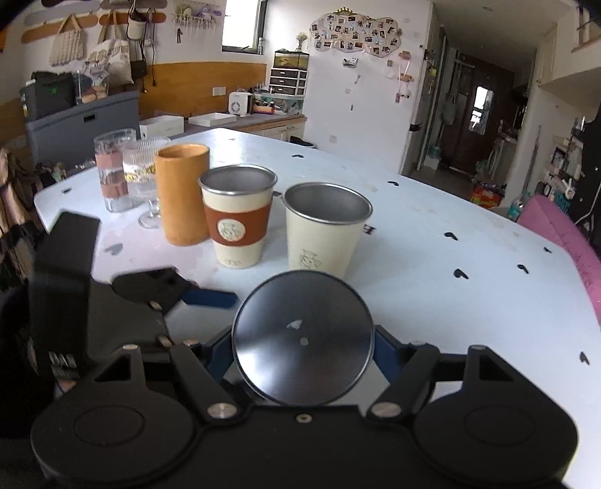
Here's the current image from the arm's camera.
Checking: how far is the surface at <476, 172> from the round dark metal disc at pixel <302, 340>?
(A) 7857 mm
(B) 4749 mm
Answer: B
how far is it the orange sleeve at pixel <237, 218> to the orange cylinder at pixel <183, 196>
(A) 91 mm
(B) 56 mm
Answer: A
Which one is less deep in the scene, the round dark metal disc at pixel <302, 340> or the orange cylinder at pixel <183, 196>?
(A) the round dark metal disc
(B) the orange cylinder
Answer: A
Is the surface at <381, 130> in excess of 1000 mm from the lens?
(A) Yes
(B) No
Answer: A
